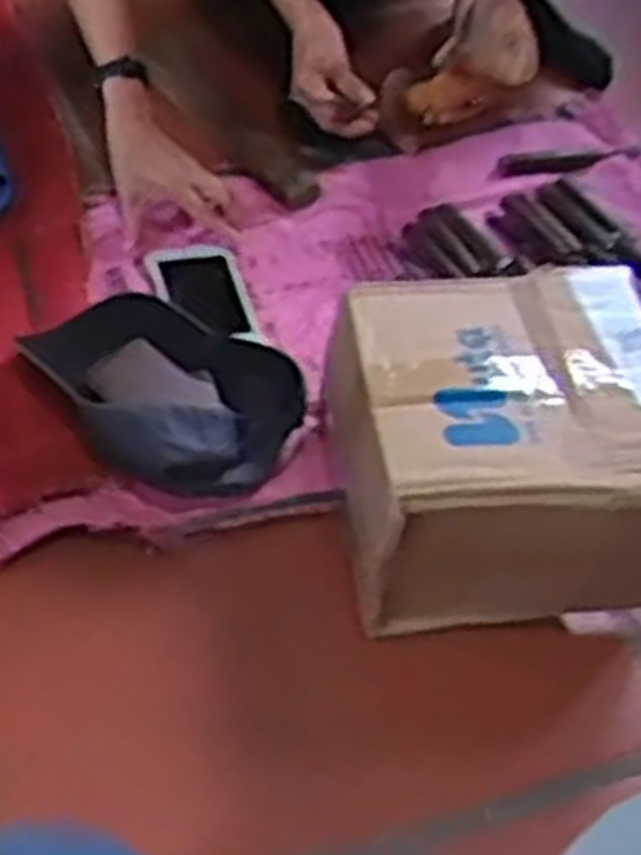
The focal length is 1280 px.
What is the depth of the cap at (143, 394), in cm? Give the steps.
Edges: (17, 338), (280, 450)
Actual span ~ 24.0 cm
Span in pixels = sqrt((280 - 17)**2 + (450 - 338)**2) = 286 px
Distance = focal length * actual span / span in pixels = 1280 * 24.0 / 286 = 107.4 cm
